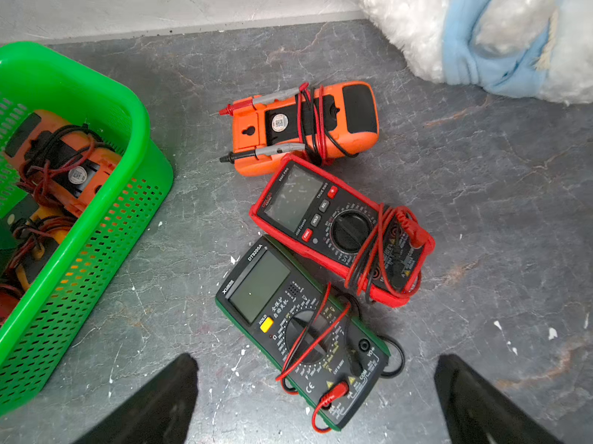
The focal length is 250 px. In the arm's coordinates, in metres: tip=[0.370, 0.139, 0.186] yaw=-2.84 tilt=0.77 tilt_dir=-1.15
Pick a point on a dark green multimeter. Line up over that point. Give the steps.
Dark green multimeter: pixel (269, 296)
Where the gripper would land: (341, 330)
Offset right in the image: about -0.071 m
Offset up in the image: about 0.027 m
Image right, in the arm's axes = (cos(yaw), sin(yaw)) = (cos(-2.84), sin(-2.84)) = (-0.955, -0.297)
Image up, in the arm's axes = (-sin(yaw), cos(yaw)) = (0.297, -0.955)
Move = offset right * image right + offset up * image up = -0.071 * (-0.955, -0.297) + 0.027 * (0.297, -0.955) = (0.076, -0.005) m
Target = tip + move = (0.370, 0.139) + (0.076, -0.005) = (0.446, 0.134) m
Length of the move = sqrt(0.076^2 + (-0.005)^2) = 0.076 m
Lined up before moving (within 0.02 m)? 0.076 >= 0.02, so no
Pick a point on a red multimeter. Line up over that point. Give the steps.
Red multimeter: pixel (358, 236)
Where the gripper would land: (341, 330)
Offset right in the image: about 0.017 m
Offset up in the image: about 0.075 m
Image right, in the arm's axes = (cos(yaw), sin(yaw)) = (cos(-2.84), sin(-2.84)) = (-0.955, -0.297)
Image up, in the arm's axes = (-sin(yaw), cos(yaw)) = (0.297, -0.955)
Move = offset right * image right + offset up * image up = 0.017 * (-0.955, -0.297) + 0.075 * (0.297, -0.955) = (0.006, -0.077) m
Target = tip + move = (0.370, 0.139) + (0.006, -0.077) = (0.376, 0.062) m
Length of the move = sqrt(0.006^2 + (-0.077)^2) = 0.077 m
Lined up before moving (within 0.02 m)? 0.077 >= 0.02, so no
